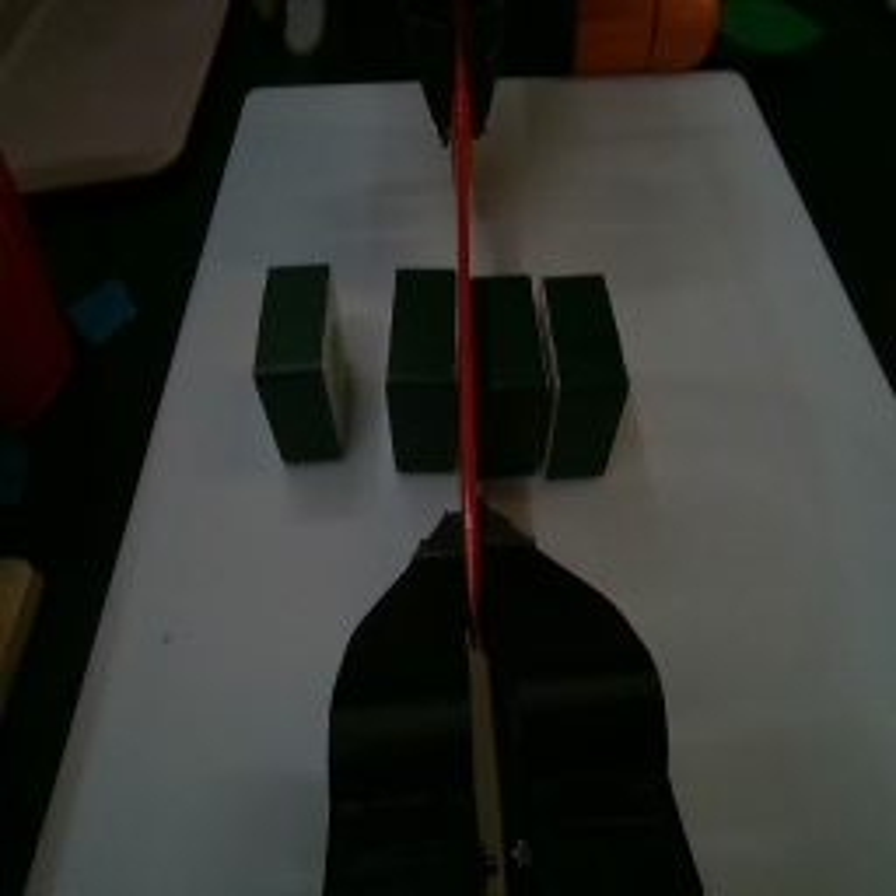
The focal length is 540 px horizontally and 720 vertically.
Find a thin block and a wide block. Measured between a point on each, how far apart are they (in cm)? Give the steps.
Thin block: at (586, 379), depth ≈ 14.4 cm
Wide block: at (509, 372), depth ≈ 14.5 cm
Offset in the image plane ≈ 2.0 cm
Depth offset = 14.5 - 14.4 = 0.1 cm
Straight-line distance = √(offset in the image plane² + depth offset²) = √(2.0² + 0.1²) = 2.0 cm
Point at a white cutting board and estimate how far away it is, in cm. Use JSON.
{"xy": [211, 526], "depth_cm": 16.8}
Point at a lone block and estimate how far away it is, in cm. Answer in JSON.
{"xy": [302, 369], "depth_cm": 14.8}
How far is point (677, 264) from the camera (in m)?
0.214
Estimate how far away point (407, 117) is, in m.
0.263
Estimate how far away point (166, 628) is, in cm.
15.3
